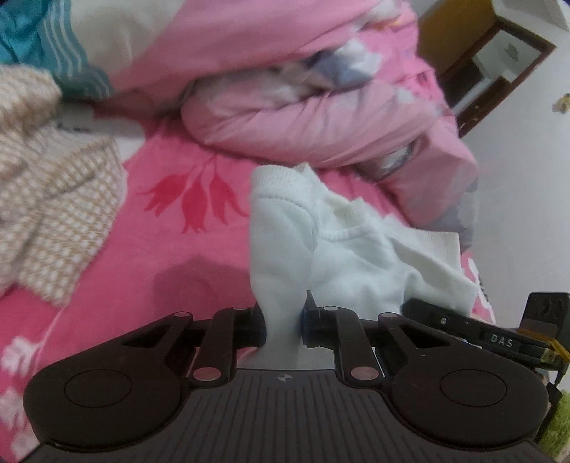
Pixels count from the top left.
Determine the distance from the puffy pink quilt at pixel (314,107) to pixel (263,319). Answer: 41.0 cm
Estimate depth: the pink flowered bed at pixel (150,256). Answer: 26.2 cm
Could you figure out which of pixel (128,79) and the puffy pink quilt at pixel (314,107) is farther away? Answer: the puffy pink quilt at pixel (314,107)
